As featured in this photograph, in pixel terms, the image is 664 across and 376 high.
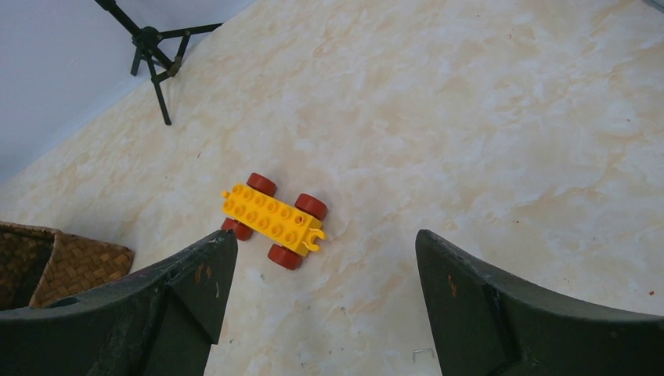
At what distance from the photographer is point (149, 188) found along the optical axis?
42.5cm

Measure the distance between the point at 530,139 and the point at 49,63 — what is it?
643mm

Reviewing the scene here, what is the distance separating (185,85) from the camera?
0.485 metres

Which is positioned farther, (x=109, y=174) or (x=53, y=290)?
(x=109, y=174)

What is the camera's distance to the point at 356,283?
0.875 ft

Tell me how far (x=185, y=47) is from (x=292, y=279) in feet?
1.379

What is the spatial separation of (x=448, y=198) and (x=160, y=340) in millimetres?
226

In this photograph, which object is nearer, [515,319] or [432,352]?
[515,319]

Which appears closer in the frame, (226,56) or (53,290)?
(53,290)

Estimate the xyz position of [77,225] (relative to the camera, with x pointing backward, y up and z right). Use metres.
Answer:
(-0.458, -0.049, -0.348)

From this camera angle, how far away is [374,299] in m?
0.256

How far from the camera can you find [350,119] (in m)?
0.334

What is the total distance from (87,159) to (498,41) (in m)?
0.579

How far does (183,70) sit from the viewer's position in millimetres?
503

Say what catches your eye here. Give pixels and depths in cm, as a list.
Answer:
- yellow toy car [272, 219]: 29.0 cm

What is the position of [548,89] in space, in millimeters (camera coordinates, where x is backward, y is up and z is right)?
(-264, 79, 170)

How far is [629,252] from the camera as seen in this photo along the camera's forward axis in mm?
204

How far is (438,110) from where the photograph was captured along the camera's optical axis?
0.977 feet
